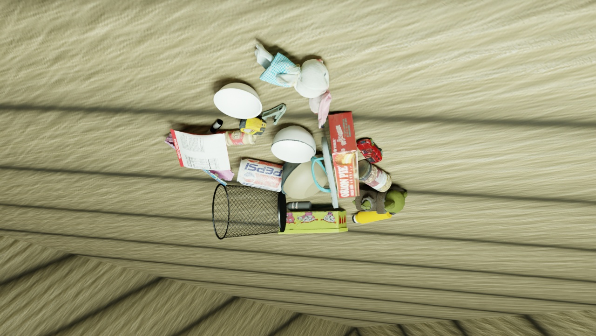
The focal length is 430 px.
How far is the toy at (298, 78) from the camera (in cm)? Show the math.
Edges: (256, 42), (330, 104)
Physical span ≈ 19.3 cm
Apparent span = √((330 − 256)² + (104 − 42)²) = 97 px
Distance = focal length × physical span / apparent span = 430 × 19.3 / 97 = 85.6 cm
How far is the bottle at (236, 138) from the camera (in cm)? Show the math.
Edges: (216, 133), (256, 137)
Physical span ≈ 10.6 cm
Apparent span = √((256 − 216)² + (137 − 133)²) = 40 px
Distance = focal length × physical span / apparent span = 430 × 10.6 / 40 = 114.0 cm
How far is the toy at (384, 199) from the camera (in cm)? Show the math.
Edges: (355, 198), (404, 202)
Physical span ≈ 14.7 cm
Apparent span = √((404 − 355)² + (202 − 198)²) = 49 px
Distance = focal length × physical span / apparent span = 430 × 14.7 / 49 = 129.0 cm
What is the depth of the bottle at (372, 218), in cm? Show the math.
Edges: (352, 217), (391, 217)
Physical span ≈ 13.5 cm
Apparent span = 391 − 352 = 39 px
Distance = focal length × physical span / apparent span = 430 × 13.5 / 39 = 148.8 cm
